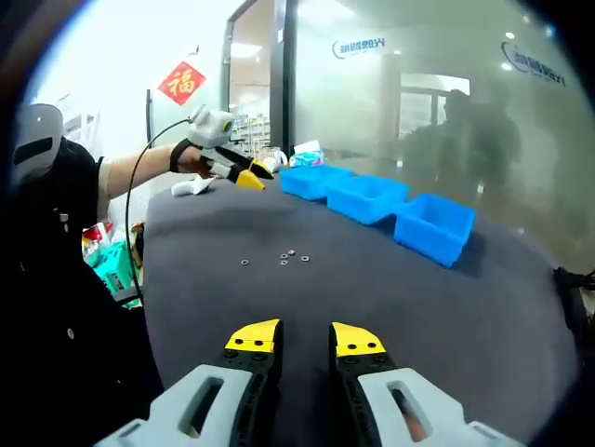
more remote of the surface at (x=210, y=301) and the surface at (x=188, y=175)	surface at (x=188, y=175)
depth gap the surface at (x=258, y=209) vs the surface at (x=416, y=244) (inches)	5.6
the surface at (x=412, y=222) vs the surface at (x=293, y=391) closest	surface at (x=293, y=391)
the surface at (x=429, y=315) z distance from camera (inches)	6.3
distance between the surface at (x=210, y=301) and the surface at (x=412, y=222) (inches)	10.9
